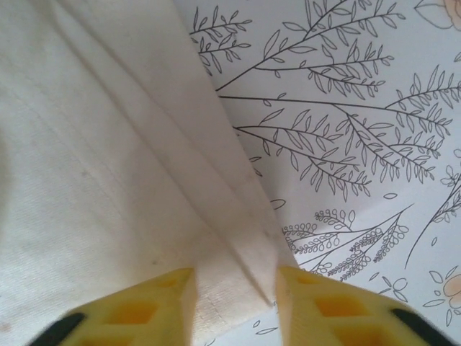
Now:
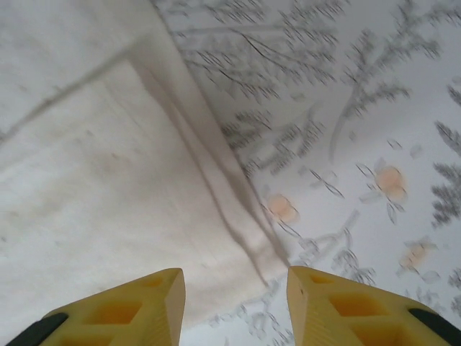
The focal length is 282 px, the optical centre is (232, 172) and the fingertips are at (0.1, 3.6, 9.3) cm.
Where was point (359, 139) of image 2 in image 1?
[440, 245]
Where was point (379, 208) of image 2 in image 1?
[439, 315]
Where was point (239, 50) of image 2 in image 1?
[339, 134]
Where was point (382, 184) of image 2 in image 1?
[449, 291]
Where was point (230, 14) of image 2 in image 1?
[336, 83]
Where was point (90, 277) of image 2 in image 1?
out of view
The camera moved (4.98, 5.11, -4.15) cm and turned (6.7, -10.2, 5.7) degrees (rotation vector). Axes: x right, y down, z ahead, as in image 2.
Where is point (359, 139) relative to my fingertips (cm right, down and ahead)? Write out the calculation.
Same point in image 1: (440, 245)
Lens distortion: small
With the camera's turn undone = (440, 245) rotated by (-6.7, 10.2, -5.7) degrees = (551, 269)
Shift in x = 551 - 359 = 192 px
Pixels from centre = 551 - 232 = 319 px
Depth = (focal length × move right - pixels from centre × move ahead) / shift = (282 × 4.98 - 319 × (-4.15)) / 192 = (1404.36 - (-1323.85)) / 192 = 2728.21 / 192 = 14.2 cm
Right of the camera = (x - centre x) × depth / focal length = (359 - 232) × 14.2 / 282 = 6.4 cm
Down from the camera = (y - centre y) × depth / focal length = (139 - 172) × 14.2 / 282 = -1.7 cm
Offset = (right, down, depth) - fingertips = (6.4, -1.7, 14.2) - (0.1, 3.6, 9.3) = (6.3, -5.3, 4.9) cm
Between the fingers? no
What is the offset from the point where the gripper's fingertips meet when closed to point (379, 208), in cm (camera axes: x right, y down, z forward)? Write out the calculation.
Same point in image 1: (439, 315)
Lens distortion: small
With the camera's turn undone = (439, 315) rotated by (-6.7, 10.2, -5.7) degrees = (570, 361)
Shift in x = 570 - 379 = 191 px
Pixels from centre = 570 - 232 = 338 px
Depth = (focal length × move right - pixels from centre × move ahead) / shift = (282 × 4.98 - 338 × (-4.15)) / 191 = (1404.36 - (-1402.7)) / 191 = 2807.06 / 191 = 14.7 cm
Right of the camera = (x - centre x) × depth / focal length = (379 - 232) × 14.7 / 282 = 7.7 cm
Down from the camera = (y - centre y) × depth / focal length = (208 - 172) × 14.7 / 282 = 1.9 cm
Offset = (right, down, depth) - fingertips = (7.7, 1.9, 14.7) - (0.1, 3.6, 9.3) = (7.6, -1.7, 5.4) cm
Between the fingers? no
